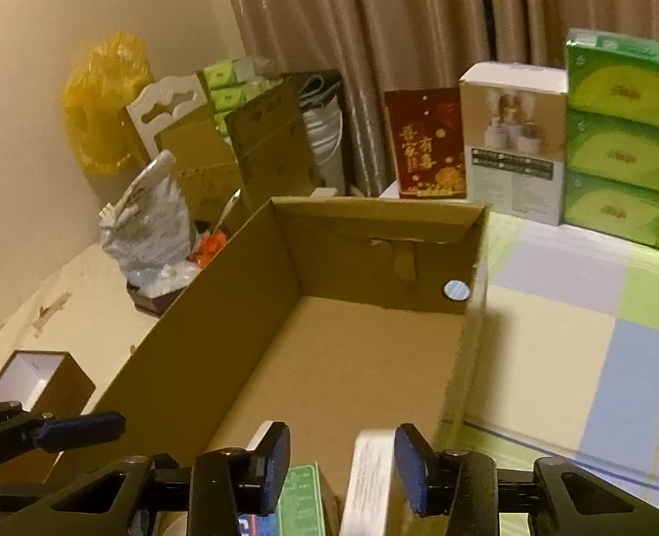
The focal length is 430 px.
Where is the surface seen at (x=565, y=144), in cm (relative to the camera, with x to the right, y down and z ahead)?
(27.0, -15.3, 43.9)

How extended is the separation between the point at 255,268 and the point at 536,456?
300 millimetres

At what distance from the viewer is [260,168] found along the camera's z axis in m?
1.202

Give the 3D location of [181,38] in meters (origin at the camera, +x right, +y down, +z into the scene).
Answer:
(-0.610, -0.978, 1.558)

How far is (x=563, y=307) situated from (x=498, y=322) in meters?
0.075

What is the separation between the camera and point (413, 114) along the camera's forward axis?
1.727 feet

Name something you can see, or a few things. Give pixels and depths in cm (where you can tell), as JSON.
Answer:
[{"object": "green packet", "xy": [305, 503], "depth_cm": 23.9}, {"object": "white carton", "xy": [366, 500]}]

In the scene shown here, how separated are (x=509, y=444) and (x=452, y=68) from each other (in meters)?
1.362

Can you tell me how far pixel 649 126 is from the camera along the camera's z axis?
357 millimetres

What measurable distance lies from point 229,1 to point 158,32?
32.7cm

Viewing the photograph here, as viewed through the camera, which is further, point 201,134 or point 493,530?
point 201,134

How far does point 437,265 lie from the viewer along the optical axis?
384mm

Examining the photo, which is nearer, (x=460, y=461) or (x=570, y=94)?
(x=460, y=461)

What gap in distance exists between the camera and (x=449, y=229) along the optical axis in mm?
355

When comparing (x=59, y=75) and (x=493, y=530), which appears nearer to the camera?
(x=493, y=530)

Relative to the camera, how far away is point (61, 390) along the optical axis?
77.2 cm

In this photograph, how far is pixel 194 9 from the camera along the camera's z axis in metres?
1.563

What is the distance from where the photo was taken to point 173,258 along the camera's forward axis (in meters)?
1.070
